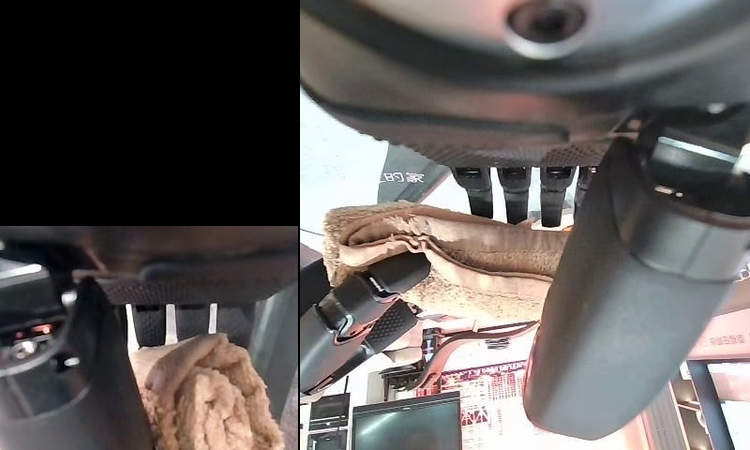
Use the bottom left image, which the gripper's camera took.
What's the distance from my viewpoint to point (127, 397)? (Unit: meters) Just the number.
0.070
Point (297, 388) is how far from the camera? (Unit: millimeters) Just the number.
613
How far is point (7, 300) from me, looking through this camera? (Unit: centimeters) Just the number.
5.6
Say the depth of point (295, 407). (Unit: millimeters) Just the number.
613
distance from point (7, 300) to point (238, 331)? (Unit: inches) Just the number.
3.7
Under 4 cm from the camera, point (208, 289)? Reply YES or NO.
NO
